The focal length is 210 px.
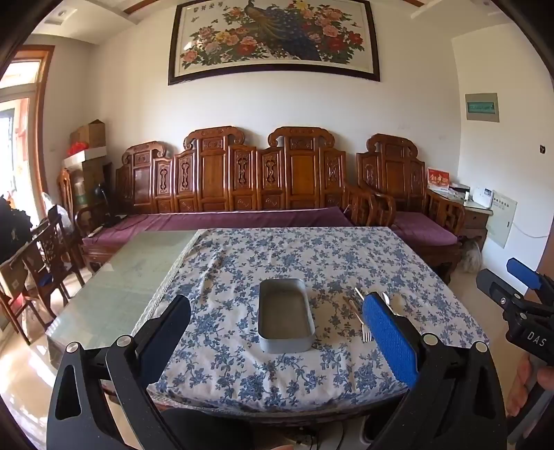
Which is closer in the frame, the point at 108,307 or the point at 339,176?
the point at 108,307

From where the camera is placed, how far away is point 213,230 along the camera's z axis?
101.8 cm

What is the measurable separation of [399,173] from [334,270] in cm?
138.5

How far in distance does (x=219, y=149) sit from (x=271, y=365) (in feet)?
5.207

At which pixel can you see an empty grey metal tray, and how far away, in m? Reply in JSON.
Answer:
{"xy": [287, 343], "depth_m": 0.404}

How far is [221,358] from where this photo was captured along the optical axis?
0.404 meters

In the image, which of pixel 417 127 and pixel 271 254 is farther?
pixel 417 127

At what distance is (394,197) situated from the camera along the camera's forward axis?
161.4cm

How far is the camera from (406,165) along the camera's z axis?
5.095ft

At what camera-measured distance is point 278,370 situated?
0.380 meters

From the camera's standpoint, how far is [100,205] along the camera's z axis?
4.568ft

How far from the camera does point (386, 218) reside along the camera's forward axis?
1165mm

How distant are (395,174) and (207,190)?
5.205 feet

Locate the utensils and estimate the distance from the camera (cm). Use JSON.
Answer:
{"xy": [355, 309], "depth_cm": 53.3}

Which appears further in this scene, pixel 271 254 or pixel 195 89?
pixel 195 89

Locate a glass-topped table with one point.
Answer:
(131, 273)

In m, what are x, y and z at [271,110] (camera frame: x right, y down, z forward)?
(-0.038, -1.001, 1.492)

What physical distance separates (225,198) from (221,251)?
0.915 m

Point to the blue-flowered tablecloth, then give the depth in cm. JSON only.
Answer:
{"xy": [277, 249], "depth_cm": 84.9}

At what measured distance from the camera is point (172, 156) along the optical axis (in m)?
1.598

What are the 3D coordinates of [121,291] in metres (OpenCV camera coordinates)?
(-0.538, 0.194, 0.578)
